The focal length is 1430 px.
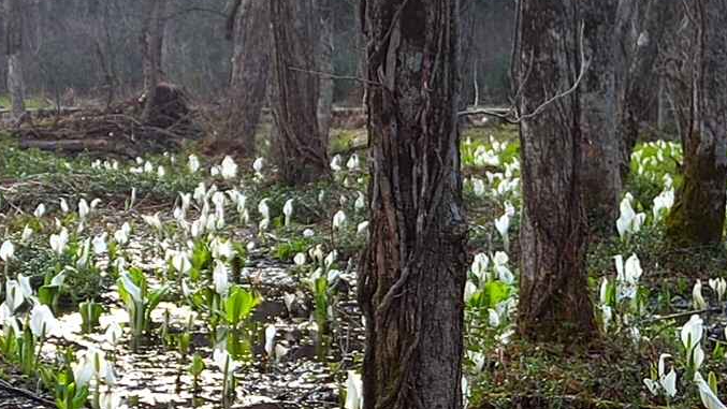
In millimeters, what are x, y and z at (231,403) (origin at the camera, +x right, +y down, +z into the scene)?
(-540, 816, 5931)

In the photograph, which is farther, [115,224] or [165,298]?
[115,224]

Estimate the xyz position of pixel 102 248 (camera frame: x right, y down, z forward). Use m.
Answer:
(-1.51, 0.26, 8.50)

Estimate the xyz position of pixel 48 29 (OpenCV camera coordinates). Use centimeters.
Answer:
(-826, -461, 3873)

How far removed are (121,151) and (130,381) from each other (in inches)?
478

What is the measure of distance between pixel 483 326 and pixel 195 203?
6788 mm

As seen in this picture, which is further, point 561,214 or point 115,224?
point 115,224

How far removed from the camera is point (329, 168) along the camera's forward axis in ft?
44.3

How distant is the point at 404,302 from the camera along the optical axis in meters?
3.65

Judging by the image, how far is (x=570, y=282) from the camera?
19.8 ft

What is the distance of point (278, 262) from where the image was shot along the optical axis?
33.6 feet

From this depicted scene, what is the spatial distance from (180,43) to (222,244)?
1087 inches

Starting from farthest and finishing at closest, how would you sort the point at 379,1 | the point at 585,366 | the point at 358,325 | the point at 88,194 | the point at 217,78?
the point at 217,78, the point at 88,194, the point at 358,325, the point at 585,366, the point at 379,1

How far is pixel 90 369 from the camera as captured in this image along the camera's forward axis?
522 centimetres

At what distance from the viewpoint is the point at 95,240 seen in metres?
8.64

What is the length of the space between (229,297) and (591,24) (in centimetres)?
250

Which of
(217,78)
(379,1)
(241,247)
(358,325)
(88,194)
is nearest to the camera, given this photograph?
(379,1)

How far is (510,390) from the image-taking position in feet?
18.0

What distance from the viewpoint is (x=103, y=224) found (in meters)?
11.6

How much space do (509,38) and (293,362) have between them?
109 ft

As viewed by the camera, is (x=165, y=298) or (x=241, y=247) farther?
(x=241, y=247)

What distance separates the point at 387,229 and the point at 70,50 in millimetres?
36608

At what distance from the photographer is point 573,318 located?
19.7ft
